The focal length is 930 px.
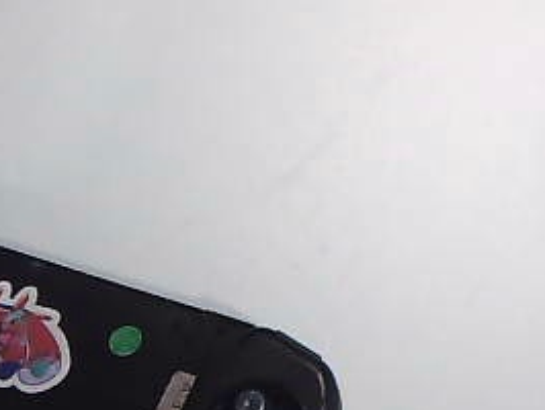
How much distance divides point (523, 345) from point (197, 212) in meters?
0.127

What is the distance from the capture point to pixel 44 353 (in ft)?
1.009

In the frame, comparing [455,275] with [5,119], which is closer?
[455,275]

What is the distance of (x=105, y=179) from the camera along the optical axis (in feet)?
1.196

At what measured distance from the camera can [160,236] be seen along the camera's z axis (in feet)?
1.148

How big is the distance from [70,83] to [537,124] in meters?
0.189

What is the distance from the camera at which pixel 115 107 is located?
0.380 meters

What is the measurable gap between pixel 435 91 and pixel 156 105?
0.111 metres

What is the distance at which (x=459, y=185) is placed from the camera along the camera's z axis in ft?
1.118

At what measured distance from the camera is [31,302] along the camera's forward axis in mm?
318

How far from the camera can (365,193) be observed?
34.5 centimetres

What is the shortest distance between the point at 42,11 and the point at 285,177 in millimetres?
139

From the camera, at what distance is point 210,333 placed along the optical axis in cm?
30.4

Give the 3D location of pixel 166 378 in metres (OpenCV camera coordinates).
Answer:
(-0.032, 0.053, 0.298)

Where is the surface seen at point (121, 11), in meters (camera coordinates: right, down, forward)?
(-0.065, -0.083, 0.402)

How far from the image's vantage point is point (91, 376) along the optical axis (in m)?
0.302

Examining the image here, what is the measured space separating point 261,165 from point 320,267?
0.049 m

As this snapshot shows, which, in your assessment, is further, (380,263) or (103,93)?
(103,93)

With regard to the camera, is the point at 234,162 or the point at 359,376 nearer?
the point at 359,376

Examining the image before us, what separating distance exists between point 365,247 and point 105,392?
100 millimetres

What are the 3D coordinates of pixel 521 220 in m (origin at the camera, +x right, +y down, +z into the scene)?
(0.089, 0.006, 0.330)
